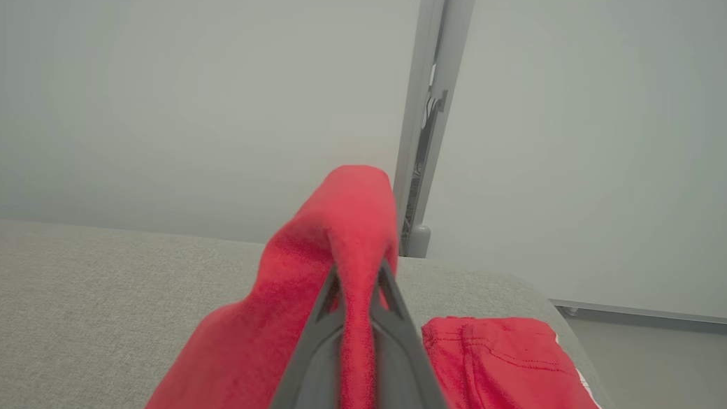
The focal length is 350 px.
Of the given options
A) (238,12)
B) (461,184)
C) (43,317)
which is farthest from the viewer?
(461,184)

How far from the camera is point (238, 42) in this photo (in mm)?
540

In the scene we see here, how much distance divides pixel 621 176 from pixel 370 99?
0.440m

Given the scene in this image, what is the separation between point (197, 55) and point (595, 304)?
89.6cm

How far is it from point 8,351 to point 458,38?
627 mm

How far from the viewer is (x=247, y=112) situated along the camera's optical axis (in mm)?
582

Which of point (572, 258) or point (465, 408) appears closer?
point (465, 408)

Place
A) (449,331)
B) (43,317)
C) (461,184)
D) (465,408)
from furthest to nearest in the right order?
(461,184)
(43,317)
(449,331)
(465,408)

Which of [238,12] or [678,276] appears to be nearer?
[238,12]

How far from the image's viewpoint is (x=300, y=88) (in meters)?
0.565

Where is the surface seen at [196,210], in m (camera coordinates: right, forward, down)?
(-0.332, 0.673, 0.013)

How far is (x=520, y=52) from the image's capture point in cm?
52.8

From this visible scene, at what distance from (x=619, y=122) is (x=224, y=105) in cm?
63.2

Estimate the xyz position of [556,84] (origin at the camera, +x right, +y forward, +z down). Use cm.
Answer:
(29.1, 54.1, -17.9)

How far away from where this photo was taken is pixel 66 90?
578mm

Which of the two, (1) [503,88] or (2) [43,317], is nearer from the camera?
(2) [43,317]

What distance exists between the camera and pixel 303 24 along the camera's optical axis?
20.79 inches

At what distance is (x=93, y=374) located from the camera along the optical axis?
24.3 centimetres

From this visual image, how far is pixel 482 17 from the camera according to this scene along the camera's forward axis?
515 mm

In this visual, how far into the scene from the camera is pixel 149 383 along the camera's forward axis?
240 mm

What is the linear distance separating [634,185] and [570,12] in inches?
11.98

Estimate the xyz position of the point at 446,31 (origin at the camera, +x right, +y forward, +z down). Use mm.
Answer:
(120, 528, -251)

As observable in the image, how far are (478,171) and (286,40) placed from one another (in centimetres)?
37.6
